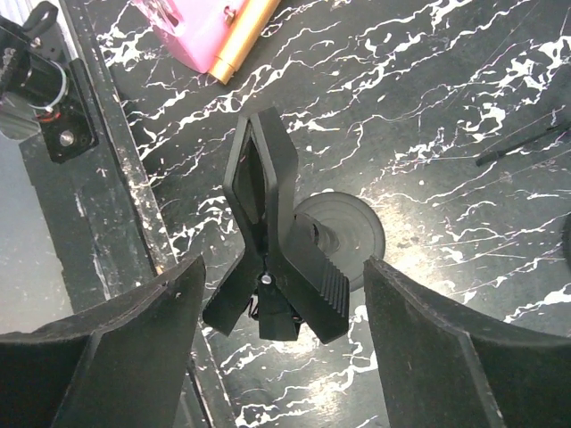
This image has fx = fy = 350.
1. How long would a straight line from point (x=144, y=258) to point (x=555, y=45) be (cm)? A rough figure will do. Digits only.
50
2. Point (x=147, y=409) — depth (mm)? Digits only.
88
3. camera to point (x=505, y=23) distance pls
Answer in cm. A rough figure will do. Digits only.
36
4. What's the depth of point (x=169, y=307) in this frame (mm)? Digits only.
105
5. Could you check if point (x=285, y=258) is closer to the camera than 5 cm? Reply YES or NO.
NO
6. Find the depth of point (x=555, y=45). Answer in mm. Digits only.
351
